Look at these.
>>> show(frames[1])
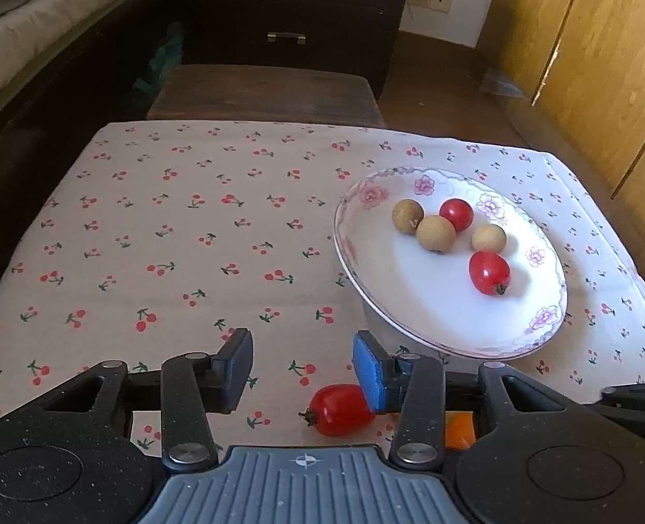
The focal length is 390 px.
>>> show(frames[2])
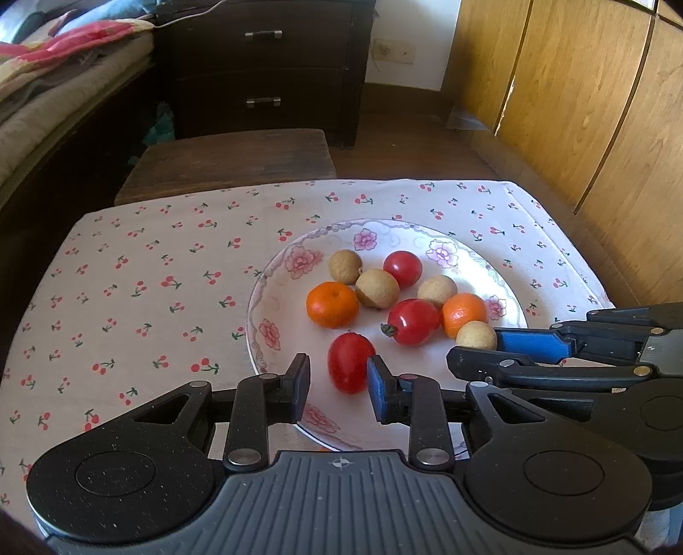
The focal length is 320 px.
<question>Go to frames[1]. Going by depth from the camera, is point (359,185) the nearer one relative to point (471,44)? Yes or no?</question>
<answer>yes</answer>
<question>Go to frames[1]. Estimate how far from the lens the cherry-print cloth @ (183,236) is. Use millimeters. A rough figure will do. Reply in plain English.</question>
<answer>Relative to the camera, the cherry-print cloth @ (183,236) sits at a depth of 268 mm.</answer>
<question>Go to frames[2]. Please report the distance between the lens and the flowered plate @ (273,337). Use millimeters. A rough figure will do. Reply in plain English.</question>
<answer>The flowered plate @ (273,337) appears at a camera distance of 187 mm.</answer>
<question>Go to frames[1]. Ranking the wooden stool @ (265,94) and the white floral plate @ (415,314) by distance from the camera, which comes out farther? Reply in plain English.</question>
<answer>Seen from the camera, of the wooden stool @ (265,94) and the white floral plate @ (415,314) the further one is the wooden stool.</answer>
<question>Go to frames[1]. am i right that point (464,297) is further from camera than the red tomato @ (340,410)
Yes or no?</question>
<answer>yes</answer>
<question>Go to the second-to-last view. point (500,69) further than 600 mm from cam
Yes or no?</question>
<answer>yes</answer>
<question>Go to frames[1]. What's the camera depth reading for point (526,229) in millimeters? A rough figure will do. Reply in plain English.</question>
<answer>The camera sees point (526,229) at a depth of 293 mm.</answer>
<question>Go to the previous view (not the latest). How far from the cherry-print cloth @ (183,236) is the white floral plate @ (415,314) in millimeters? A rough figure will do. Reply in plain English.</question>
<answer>The Euclidean distance from the white floral plate @ (415,314) to the cherry-print cloth @ (183,236) measures 171 mm.</answer>
